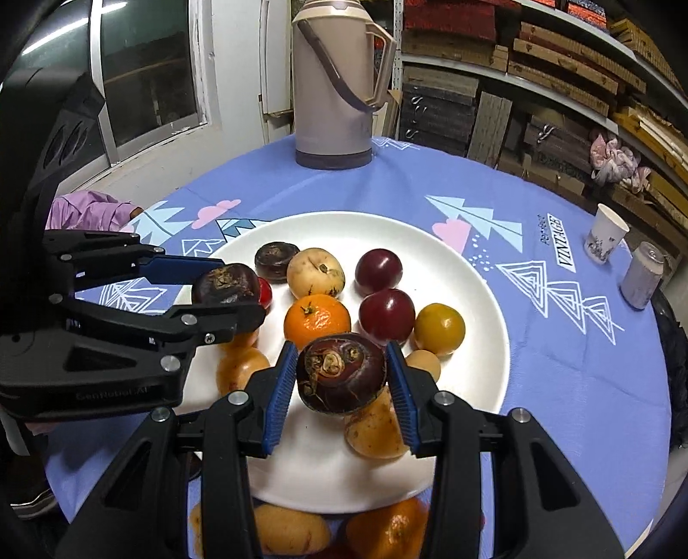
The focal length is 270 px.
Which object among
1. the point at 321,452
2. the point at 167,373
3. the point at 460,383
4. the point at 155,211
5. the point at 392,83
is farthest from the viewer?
the point at 392,83

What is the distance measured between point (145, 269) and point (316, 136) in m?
0.40

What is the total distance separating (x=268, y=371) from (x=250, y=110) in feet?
5.17

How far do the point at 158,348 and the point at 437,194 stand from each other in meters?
0.41

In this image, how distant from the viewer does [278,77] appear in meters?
1.19

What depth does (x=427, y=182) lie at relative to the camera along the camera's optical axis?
1.360 feet

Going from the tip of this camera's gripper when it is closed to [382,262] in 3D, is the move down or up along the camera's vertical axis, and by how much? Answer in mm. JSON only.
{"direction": "up", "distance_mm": 53}

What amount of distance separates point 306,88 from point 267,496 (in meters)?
0.52

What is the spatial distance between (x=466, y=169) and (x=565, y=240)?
0.26m

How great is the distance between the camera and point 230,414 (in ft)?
0.22

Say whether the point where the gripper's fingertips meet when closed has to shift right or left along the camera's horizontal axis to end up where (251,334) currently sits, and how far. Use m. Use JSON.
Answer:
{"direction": "left", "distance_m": 0.059}

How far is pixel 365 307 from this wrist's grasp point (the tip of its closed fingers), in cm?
5.8

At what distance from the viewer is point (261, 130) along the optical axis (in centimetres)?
133.2

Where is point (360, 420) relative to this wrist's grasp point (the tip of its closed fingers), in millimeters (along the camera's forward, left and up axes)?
(-6, -10, -34)

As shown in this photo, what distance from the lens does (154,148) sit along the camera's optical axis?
90.8 centimetres

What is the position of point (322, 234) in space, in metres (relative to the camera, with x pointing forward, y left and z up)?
(0.267, 0.017, 0.050)

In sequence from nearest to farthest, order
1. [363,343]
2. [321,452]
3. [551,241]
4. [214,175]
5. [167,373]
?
[167,373] → [363,343] → [321,452] → [551,241] → [214,175]

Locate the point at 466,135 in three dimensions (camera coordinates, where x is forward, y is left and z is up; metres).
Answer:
(1.064, -0.638, 0.742)

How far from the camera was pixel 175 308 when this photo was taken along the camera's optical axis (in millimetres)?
96

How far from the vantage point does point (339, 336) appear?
11.7 centimetres

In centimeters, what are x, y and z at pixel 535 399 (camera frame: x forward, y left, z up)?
(15.5, -16.0, -9.5)

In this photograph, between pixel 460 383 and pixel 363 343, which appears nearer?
pixel 363 343

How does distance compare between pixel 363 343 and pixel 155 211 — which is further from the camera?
pixel 155 211

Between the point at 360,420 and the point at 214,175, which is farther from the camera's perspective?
the point at 214,175

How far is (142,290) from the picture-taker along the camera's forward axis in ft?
0.79

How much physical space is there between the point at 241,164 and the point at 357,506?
0.57m

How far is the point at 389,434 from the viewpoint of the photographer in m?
0.12
